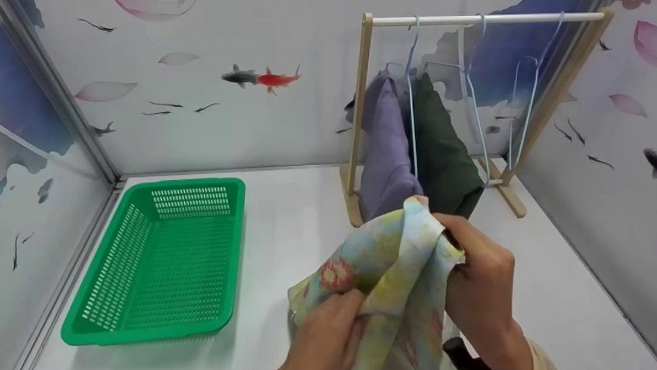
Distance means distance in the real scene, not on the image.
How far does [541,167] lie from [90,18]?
115.7 centimetres

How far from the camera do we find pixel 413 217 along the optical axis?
30.9 centimetres

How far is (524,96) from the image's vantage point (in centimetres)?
88.2

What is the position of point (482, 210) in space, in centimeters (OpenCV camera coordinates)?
(41.1, 6.7, 85.8)

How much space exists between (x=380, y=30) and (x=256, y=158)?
49.1 centimetres

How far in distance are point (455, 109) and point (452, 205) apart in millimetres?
390

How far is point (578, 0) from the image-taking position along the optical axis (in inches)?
27.98

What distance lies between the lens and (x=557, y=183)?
33.40 inches

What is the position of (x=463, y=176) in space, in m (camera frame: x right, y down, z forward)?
(0.253, -0.017, 0.600)

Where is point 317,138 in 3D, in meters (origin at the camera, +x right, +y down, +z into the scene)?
(-0.033, -0.135, 0.921)

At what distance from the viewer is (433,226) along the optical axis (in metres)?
0.301

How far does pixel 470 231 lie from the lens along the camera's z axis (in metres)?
0.297

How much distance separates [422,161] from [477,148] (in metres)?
0.387

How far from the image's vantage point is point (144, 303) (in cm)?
63.6

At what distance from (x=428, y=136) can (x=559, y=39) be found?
43.1 centimetres

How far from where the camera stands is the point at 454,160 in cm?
61.9

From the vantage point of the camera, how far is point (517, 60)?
0.794 metres

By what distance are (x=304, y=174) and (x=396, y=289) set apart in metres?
0.611
